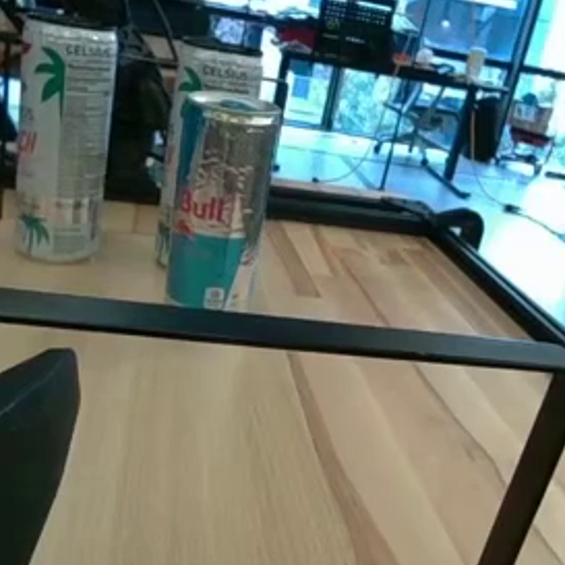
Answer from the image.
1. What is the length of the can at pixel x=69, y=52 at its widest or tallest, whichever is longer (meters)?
0.162 m.
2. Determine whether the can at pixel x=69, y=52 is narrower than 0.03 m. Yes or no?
No.
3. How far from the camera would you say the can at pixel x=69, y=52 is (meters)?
0.406 m.
